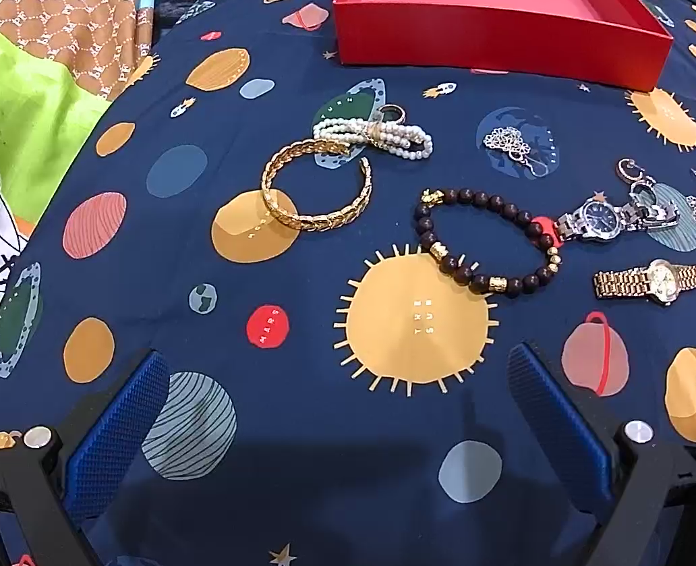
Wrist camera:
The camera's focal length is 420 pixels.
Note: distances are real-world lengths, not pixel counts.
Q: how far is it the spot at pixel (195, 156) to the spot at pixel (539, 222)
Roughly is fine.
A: About 200 mm.
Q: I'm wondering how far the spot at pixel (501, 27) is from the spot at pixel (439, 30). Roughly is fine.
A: About 41 mm.
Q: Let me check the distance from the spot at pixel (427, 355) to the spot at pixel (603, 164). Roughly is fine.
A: About 155 mm.
